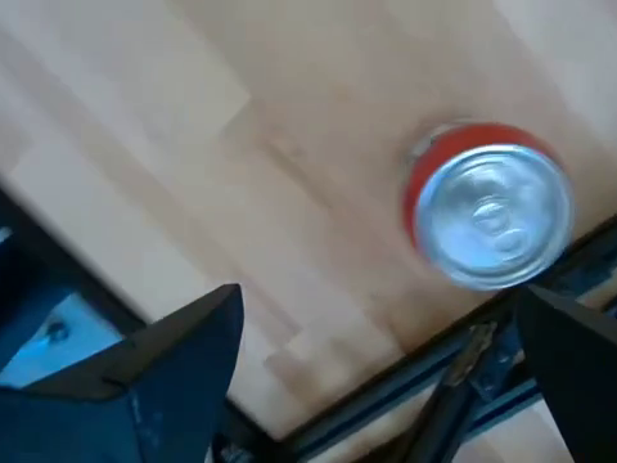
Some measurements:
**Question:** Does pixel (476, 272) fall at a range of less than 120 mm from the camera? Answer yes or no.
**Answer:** No.

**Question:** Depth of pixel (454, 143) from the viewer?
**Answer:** About 14.9 cm.

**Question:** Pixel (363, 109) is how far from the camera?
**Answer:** About 26.0 cm.

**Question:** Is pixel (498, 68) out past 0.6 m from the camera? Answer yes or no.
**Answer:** No.

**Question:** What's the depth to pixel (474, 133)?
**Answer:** About 14.9 cm.

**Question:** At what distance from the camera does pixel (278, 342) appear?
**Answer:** About 32.9 cm.

